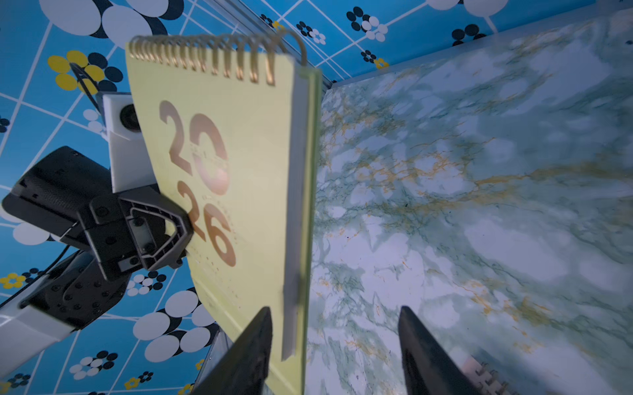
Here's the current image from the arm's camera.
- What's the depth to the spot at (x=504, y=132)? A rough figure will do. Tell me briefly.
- The spot at (x=504, y=132) lies at roughly 10 inches from the camera.
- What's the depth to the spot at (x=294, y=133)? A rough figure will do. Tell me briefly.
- The spot at (x=294, y=133) lies at roughly 3 inches from the camera.
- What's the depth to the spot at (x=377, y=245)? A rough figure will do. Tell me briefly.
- The spot at (x=377, y=245) lies at roughly 13 inches from the camera.
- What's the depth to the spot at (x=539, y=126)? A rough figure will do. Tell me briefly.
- The spot at (x=539, y=126) lies at roughly 9 inches from the camera.
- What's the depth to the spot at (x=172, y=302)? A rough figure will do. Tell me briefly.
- The spot at (x=172, y=302) lies at roughly 24 inches from the camera.
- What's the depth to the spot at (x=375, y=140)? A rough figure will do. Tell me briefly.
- The spot at (x=375, y=140) lies at roughly 16 inches from the camera.
